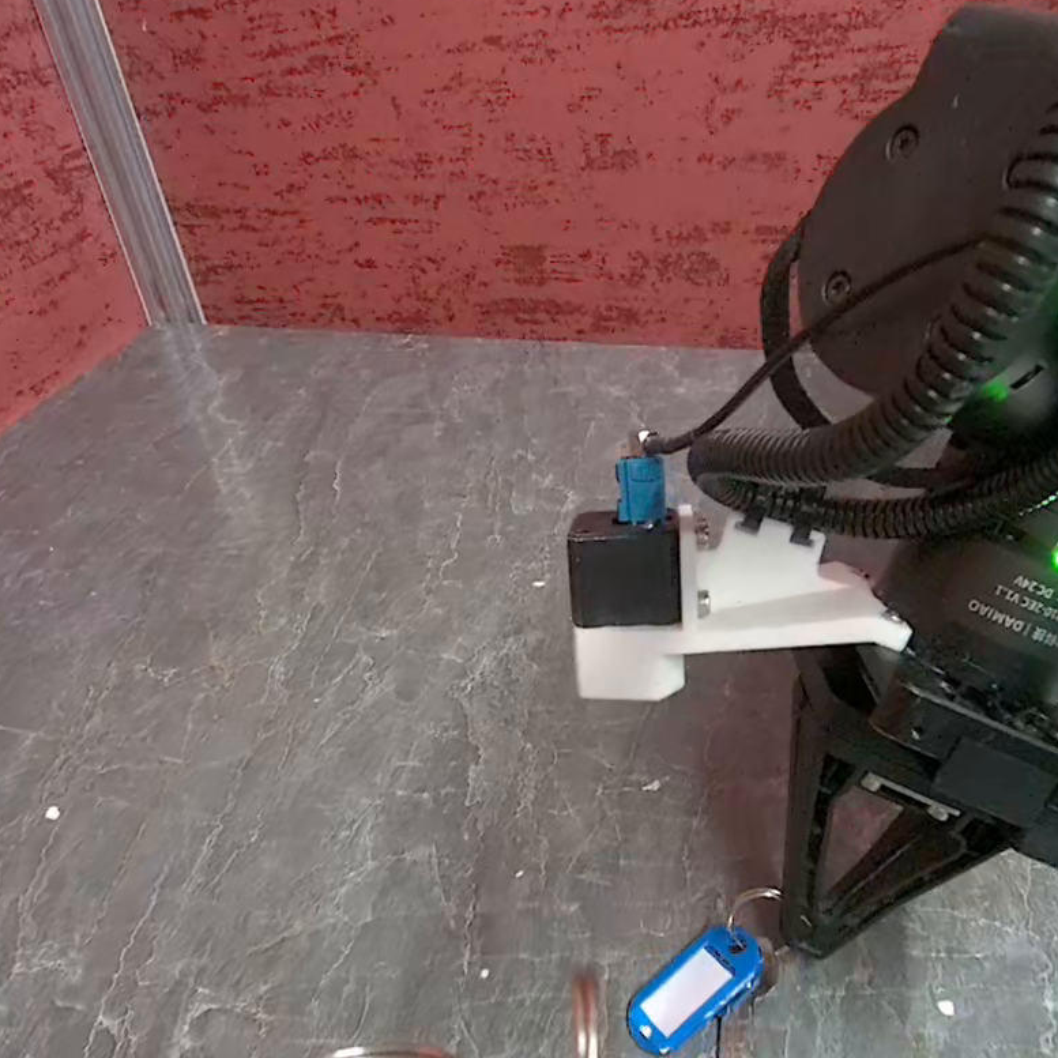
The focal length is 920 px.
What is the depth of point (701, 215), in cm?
67.1
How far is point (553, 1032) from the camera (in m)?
0.29
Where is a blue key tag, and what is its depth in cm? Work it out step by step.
Position in the image: (716, 971)
Opposite edges: (635, 1042), (754, 939)
Apparent span = sqrt((754 - 635)**2 + (1042 - 939)**2) = 157 px
Actual span ~ 4.9 cm
Depth = focal length * actual span / apparent span = 920 * 4.9 / 157 = 28.7 cm
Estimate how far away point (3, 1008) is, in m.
0.31
